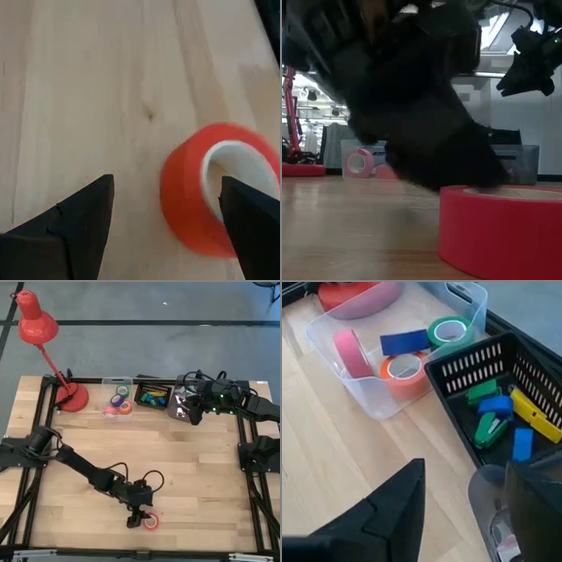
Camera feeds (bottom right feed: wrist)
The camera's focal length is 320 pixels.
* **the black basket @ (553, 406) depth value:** 311 millimetres
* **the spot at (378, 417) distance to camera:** 387 millimetres
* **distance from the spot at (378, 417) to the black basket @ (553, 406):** 199 millimetres
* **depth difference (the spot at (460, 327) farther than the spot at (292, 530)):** 81 millimetres
